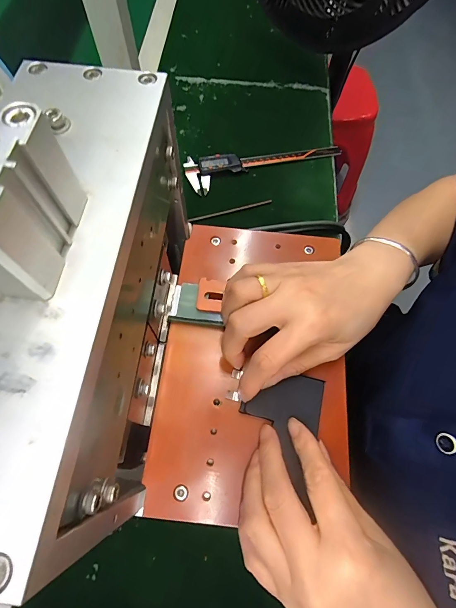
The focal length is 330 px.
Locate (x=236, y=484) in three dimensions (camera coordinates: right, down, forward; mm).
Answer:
(6, 121, 218)

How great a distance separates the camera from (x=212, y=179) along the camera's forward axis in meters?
0.455

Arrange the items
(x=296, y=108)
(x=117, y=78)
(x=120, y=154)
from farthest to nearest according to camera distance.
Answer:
1. (x=296, y=108)
2. (x=117, y=78)
3. (x=120, y=154)

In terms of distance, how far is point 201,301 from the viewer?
256 mm

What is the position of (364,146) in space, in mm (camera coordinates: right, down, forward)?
(442, -508, 1050)

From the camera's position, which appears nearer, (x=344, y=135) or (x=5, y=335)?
(x=5, y=335)

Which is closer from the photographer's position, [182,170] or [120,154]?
[120,154]

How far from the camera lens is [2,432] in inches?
4.09

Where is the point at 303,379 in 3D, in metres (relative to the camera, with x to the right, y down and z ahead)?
(0.057, 0.057, 0.245)

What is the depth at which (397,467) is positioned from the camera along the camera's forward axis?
0.214m

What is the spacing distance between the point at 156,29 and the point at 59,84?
3.035ft

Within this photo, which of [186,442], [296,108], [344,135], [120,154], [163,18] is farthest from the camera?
[344,135]

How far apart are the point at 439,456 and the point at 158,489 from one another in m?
0.176

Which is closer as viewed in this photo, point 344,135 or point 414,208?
point 414,208

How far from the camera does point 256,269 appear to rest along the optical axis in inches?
9.21

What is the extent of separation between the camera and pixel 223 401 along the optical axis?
0.238 meters

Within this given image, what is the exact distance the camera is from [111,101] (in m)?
0.167

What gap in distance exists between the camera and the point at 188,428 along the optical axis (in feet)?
0.762

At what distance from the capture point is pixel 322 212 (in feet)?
1.443

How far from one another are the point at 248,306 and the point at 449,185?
0.273 meters

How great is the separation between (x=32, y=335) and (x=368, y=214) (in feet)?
9.025

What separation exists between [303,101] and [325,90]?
0.150ft

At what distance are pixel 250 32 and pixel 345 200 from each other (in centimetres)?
80.4
